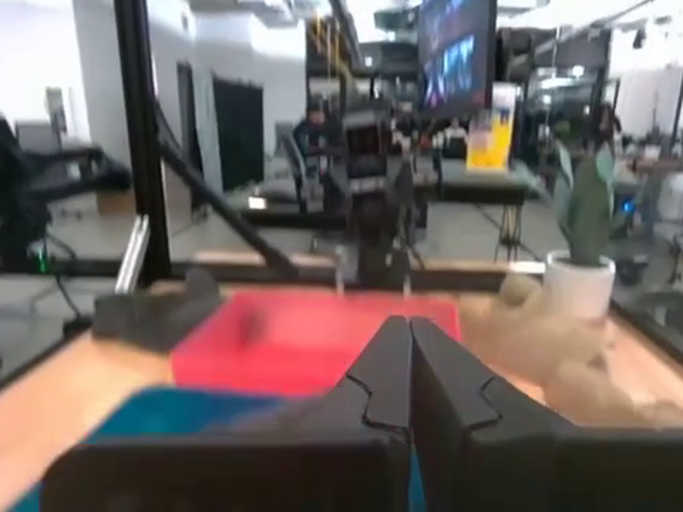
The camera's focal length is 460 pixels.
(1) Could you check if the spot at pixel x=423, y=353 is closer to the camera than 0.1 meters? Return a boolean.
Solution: true
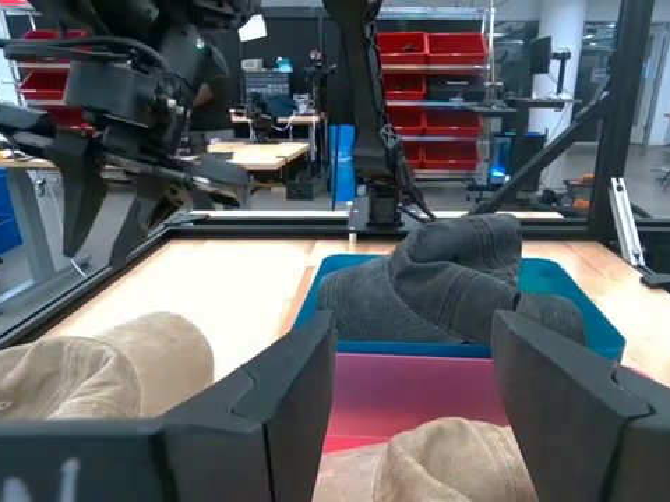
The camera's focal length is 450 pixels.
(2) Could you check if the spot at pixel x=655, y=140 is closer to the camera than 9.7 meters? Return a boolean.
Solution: true
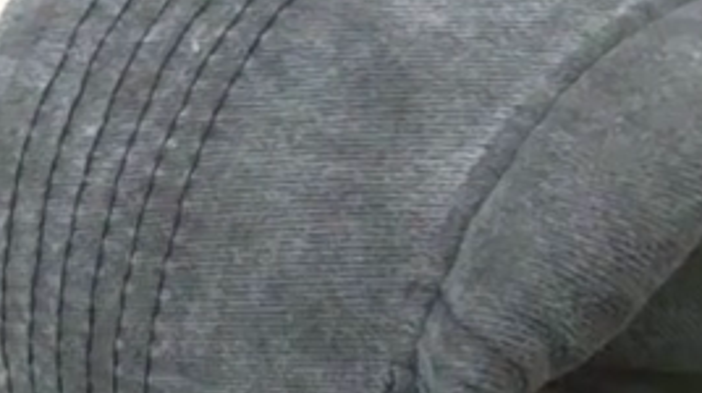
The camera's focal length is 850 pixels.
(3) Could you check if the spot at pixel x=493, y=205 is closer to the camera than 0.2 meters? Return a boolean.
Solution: true
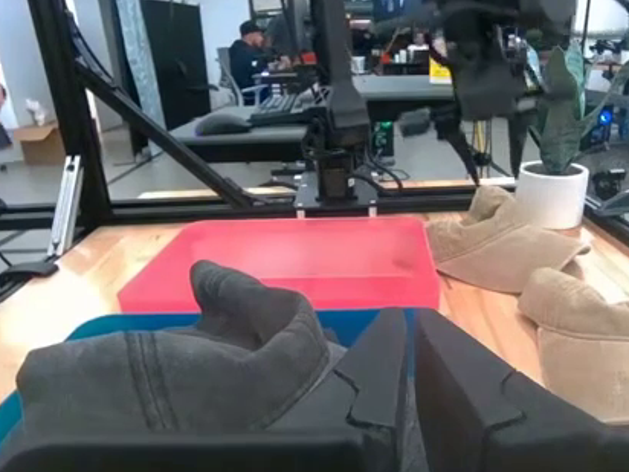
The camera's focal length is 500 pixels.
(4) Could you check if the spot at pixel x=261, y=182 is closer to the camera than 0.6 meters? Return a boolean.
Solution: false
